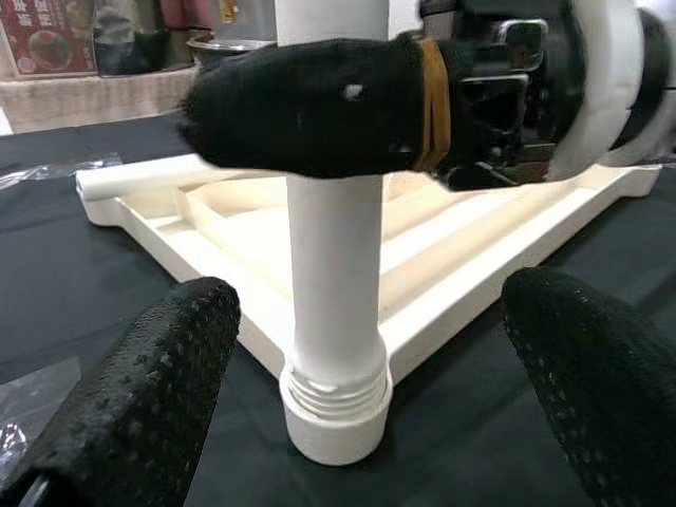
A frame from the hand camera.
Query: What depth does the camera see the point at (433, 472) at? (Unit: millimetres) Roughly is fine.
Result: Roughly 205 mm
Query: The point at (135, 329) — depth? (Unit: millimetres) Roughly is fine.
Result: Roughly 73 mm
Query: what is distance of the point at (554, 317) to the camera
(Unit: millimetres) Roughly is fine.
Result: Roughly 80 mm
Query: Estimate depth: the point at (395, 485). (Unit: millimetres) Roughly is fine.
Result: Roughly 200 mm
Query: How far from the point at (395, 485) is the point at (554, 317)? (Unit: millimetres) Roughly is fine.
Result: Roughly 155 mm
